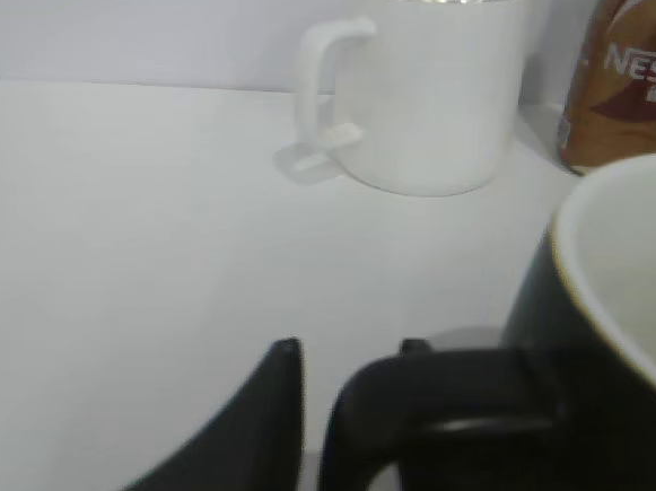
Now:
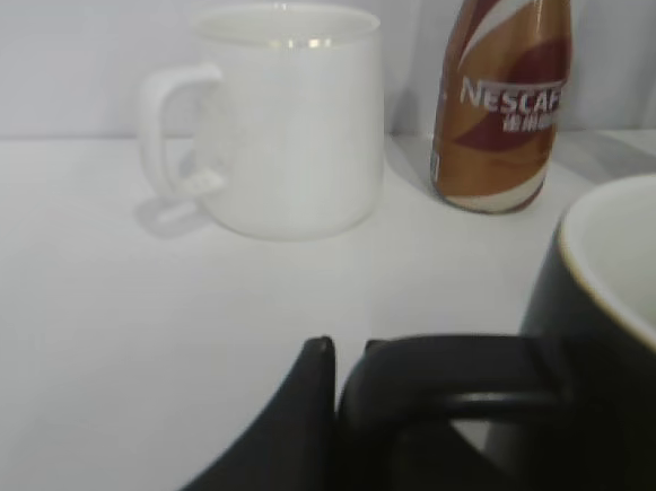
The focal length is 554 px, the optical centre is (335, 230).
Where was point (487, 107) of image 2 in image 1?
[632, 76]
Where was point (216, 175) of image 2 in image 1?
[354, 127]
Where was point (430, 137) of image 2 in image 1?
[557, 105]
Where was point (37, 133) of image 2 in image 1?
[180, 81]
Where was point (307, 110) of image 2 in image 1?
[452, 67]
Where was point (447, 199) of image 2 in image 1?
[573, 167]
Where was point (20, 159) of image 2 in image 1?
[168, 103]
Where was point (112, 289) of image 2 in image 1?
[259, 222]
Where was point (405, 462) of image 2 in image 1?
on the gripper
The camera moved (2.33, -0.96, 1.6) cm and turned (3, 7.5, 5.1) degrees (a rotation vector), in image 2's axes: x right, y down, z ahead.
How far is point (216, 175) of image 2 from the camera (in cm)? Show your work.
In image 1: (354, 127)
Lens distortion: small
Corrected for the turn = (354, 127) rotated by (-3, -7.5, -5.1) degrees = (274, 158)
Shift in x = 274 - 216 = 58 px
Pixels from centre = 274 - 335 = -61 px
Depth = (focal length * move right - pixels from centre * move ahead) / shift = (554 * 2.33 - (-61) * 1.6) / 58 = (1290.82 - (-97.6)) / 58 = 1388.42 / 58 = 23.9 cm
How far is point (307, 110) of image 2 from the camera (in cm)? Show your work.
In image 1: (452, 67)
Lens distortion: small
Corrected for the turn = (452, 67) rotated by (-3, -7.5, -5.1) degrees = (364, 94)
Shift in x = 364 - 307 = 57 px
Pixels from centre = 364 - 335 = 29 px
Depth = (focal length * move right - pixels from centre * move ahead) / shift = (554 * 2.33 - 29 * 1.6) / 57 = (1290.82 - 46.4) / 57 = 1244.42 / 57 = 21.8 cm
